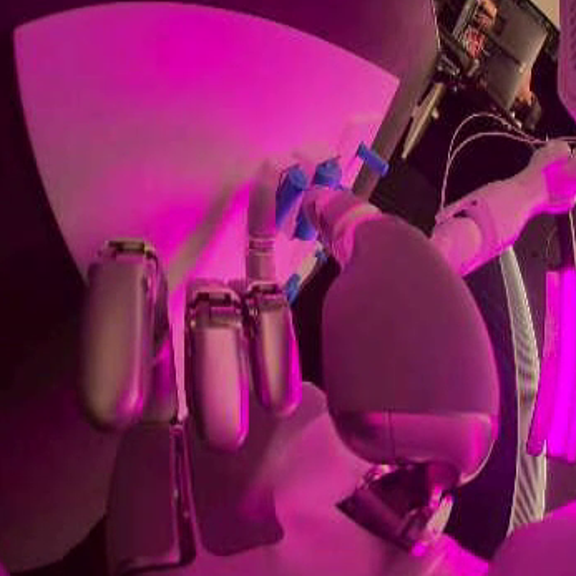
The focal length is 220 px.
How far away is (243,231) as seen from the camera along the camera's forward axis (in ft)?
0.51

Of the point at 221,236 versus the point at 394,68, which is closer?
the point at 221,236

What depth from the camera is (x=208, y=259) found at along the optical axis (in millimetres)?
141

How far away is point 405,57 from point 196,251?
12.69 inches

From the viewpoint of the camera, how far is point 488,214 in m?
0.30

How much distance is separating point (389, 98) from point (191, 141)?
11.87 inches

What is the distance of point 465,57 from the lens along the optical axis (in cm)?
32.7

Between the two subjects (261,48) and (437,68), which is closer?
(261,48)

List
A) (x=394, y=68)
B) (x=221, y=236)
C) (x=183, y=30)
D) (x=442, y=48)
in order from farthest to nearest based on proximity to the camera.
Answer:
(x=442, y=48), (x=394, y=68), (x=221, y=236), (x=183, y=30)

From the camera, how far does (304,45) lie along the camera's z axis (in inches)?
3.47

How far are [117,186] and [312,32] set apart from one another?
112 mm

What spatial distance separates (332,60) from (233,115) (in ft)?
0.27

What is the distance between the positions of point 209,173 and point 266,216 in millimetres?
57

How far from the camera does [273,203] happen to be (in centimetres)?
14.6

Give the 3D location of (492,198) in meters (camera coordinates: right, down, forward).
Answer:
(0.387, -0.125, 0.297)

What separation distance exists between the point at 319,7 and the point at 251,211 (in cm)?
11.0

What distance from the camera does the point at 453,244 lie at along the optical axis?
0.32 metres

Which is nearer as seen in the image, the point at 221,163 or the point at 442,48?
the point at 221,163

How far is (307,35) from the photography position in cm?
8.5

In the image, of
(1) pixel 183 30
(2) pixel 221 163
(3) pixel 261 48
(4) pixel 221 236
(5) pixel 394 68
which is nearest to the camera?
(1) pixel 183 30

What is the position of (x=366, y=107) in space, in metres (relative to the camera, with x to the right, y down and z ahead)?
(0.084, -0.155, 0.198)

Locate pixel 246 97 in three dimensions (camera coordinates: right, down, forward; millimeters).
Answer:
(-20, -70, 86)

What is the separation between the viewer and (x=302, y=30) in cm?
8.0
